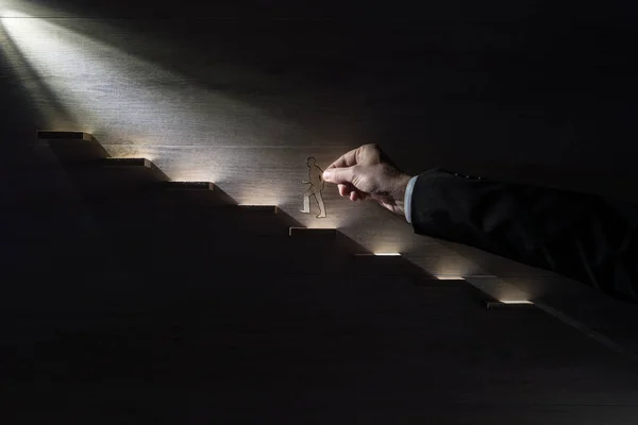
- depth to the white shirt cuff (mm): 1087
